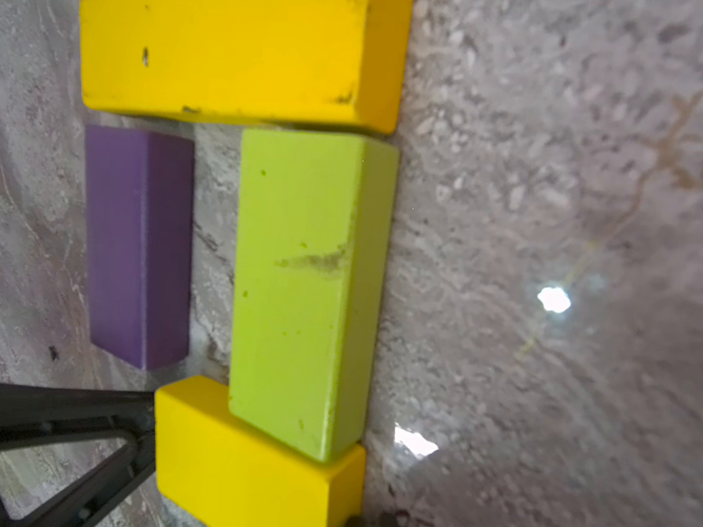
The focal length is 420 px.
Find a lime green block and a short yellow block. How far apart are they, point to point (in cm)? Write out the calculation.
Lime green block: pixel (318, 181), depth ≈ 7.6 cm
Short yellow block: pixel (240, 32), depth ≈ 8.1 cm
Gap in the image plane ≈ 3.3 cm
Depth gap = 8.1 - 7.6 = 0.5 cm
Total distance = sqrt(gap in the image plane^2 + depth gap^2) = sqrt(3.3^2 + 0.5^2) = 3.3 cm
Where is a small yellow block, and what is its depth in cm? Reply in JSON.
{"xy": [277, 502], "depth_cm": 9.3}
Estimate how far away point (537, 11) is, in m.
0.068
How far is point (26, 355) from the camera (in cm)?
19.5
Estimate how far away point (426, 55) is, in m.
0.078
